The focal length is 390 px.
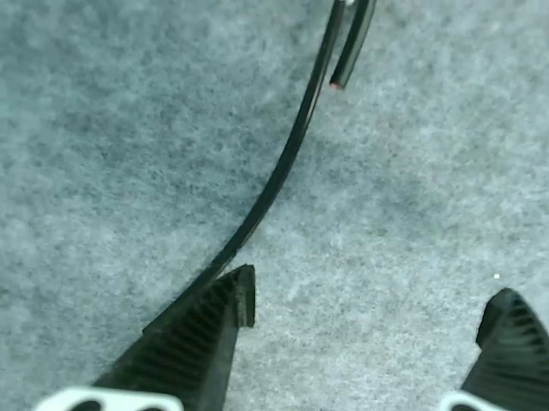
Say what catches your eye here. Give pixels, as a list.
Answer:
- black cable (292, 145)

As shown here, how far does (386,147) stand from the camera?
0.127 m

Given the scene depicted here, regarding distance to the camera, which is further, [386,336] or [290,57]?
[386,336]

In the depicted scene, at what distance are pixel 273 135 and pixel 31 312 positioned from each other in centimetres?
10.5

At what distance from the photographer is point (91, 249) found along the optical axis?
5.18 inches

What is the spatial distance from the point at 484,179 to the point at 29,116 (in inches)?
5.84

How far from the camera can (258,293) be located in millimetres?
138

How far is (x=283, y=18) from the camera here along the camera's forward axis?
11.6cm

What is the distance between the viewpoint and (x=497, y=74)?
12.3cm

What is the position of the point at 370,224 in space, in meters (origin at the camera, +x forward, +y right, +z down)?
(0.134, 0.030, 0.006)

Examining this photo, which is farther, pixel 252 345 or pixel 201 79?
pixel 252 345

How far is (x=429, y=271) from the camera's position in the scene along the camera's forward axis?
0.140 metres

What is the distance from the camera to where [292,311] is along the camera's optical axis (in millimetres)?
141

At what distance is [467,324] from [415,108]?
3.27 inches

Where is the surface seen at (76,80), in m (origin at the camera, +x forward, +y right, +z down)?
(0.118, -0.063, -0.038)

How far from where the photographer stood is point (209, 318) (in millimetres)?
98
